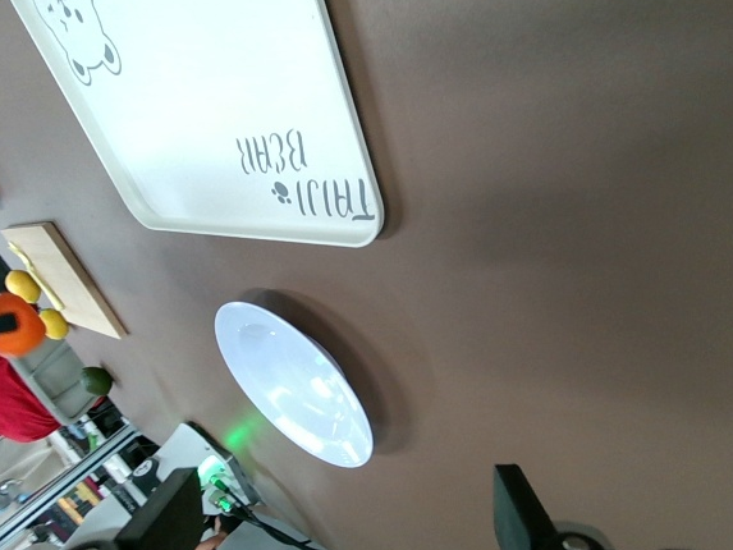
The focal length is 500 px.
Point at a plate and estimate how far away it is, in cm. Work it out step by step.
Location: (283, 370)
Opposite edges: (220, 309), (369, 458)
Size in the image = √((369 - 220)² + (458 - 309)²) = 211 px
Real size ≈ 21.4 cm
Distance from the camera = focal length × real size / size in the image = 500 × 21.4 / 211 = 50.7 cm
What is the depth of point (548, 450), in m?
0.374
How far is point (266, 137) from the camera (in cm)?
36.6
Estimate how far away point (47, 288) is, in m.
1.052
